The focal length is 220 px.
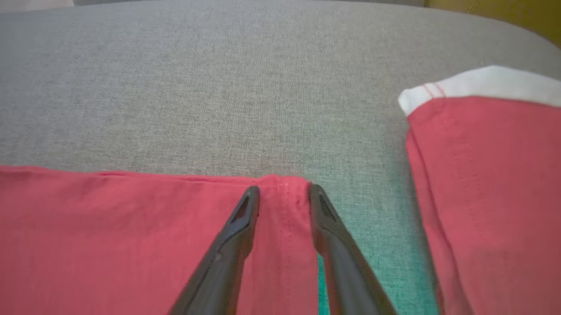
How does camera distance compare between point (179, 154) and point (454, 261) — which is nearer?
point (454, 261)

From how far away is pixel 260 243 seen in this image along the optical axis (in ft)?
0.346

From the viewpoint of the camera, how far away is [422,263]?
0.101 meters

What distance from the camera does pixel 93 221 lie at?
10.6cm

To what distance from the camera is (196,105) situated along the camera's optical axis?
0.131 m

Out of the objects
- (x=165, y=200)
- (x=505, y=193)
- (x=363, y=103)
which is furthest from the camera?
(x=363, y=103)

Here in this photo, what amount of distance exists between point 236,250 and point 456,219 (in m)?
0.085

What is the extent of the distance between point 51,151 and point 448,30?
0.299m

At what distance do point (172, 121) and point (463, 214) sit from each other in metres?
0.150

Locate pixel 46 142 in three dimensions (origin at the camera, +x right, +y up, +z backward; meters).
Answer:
(-0.139, 0.019, -0.121)

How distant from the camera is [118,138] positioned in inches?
4.79

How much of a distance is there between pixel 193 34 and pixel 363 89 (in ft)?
0.431

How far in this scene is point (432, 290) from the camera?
97 millimetres

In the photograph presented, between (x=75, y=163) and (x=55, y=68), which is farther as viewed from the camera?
(x=55, y=68)

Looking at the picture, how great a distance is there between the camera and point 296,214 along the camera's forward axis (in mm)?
109

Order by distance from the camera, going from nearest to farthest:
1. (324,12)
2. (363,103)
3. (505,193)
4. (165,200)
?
(505,193), (165,200), (363,103), (324,12)

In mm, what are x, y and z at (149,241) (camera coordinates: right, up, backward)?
(-64, -33, -104)

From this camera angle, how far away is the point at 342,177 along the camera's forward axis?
0.375ft

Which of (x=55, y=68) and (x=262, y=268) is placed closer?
(x=262, y=268)

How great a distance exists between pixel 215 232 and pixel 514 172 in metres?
0.129

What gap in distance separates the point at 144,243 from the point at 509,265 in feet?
0.495

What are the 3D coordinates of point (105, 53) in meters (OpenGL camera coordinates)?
(-0.127, 0.089, -0.151)

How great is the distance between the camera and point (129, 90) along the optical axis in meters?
0.136
